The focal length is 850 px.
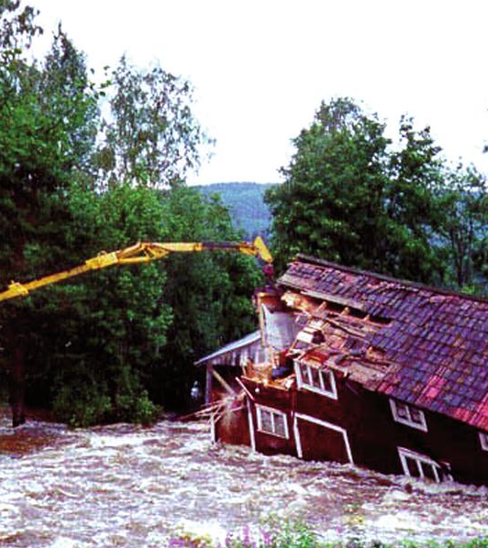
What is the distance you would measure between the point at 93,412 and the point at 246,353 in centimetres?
711

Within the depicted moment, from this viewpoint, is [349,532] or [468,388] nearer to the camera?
[349,532]

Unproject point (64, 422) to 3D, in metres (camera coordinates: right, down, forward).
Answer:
(-7.16, 5.95, 33.40)

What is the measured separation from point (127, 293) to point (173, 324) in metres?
7.62

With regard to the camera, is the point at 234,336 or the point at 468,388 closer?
the point at 468,388

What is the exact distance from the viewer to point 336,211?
37.5m

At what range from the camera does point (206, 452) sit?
26.8 meters

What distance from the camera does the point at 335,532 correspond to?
16084 millimetres

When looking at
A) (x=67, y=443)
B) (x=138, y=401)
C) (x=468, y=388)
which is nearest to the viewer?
(x=468, y=388)

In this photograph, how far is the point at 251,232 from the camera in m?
65.2

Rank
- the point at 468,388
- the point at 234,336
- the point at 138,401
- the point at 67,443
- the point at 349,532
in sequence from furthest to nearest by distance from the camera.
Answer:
1. the point at 234,336
2. the point at 138,401
3. the point at 67,443
4. the point at 468,388
5. the point at 349,532

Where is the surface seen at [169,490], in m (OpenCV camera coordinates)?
(-1.86, 5.39, 20.72)

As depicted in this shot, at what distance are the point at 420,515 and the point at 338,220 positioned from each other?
21.0m

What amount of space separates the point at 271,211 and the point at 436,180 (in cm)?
758

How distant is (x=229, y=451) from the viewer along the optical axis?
2694 cm

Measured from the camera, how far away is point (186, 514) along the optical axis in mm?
18101

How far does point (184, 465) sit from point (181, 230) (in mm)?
16621

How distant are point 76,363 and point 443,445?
16.7 meters

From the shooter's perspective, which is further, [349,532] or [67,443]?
[67,443]

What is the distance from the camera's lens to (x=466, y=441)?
768 inches

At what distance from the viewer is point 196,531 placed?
16.1 m

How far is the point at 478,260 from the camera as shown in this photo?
38390mm

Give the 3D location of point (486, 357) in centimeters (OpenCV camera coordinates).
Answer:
(572, 199, 2007)
